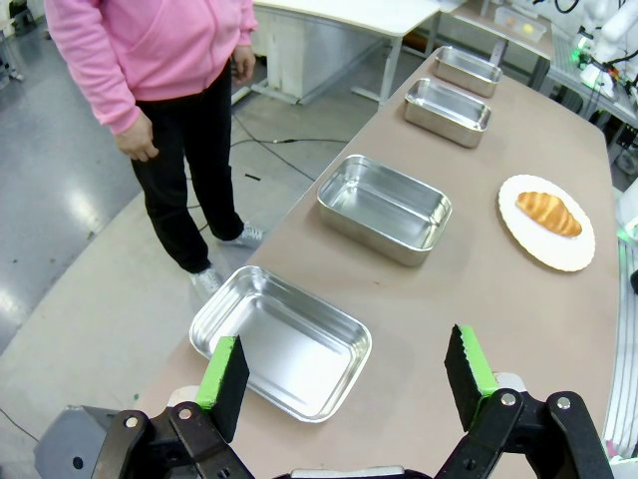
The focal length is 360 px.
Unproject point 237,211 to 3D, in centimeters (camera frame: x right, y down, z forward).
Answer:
(-42.1, -22.2, 166.5)

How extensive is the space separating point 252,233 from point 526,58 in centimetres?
320.4

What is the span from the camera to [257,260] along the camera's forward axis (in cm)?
50.4

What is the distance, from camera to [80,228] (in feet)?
4.977

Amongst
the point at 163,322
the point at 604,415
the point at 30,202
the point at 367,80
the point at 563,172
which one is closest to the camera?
the point at 604,415

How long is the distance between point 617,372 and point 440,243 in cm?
55.1

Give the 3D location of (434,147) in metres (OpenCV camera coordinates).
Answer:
(0.217, -0.222, 0.679)

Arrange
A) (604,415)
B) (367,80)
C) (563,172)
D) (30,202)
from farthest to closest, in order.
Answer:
(367,80)
(30,202)
(563,172)
(604,415)

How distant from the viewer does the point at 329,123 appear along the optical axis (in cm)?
215.1

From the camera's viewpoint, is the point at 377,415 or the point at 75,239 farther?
the point at 75,239

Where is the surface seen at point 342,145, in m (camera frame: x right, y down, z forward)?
(0.094, -0.655, 2.025)

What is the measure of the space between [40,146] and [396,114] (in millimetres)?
2488

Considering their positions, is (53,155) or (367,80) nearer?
(53,155)

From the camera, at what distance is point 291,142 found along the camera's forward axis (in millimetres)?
2005

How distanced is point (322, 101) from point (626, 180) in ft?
8.131

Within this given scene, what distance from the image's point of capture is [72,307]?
1275mm

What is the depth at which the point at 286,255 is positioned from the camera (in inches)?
20.22

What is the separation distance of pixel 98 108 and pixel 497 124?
88.3cm

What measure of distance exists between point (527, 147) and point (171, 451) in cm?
88.9

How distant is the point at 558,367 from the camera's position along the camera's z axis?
1.442 ft

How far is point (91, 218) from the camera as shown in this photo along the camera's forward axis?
1.557 metres

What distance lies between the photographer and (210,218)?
1.307 metres

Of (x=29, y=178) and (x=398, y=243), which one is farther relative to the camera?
(x=29, y=178)
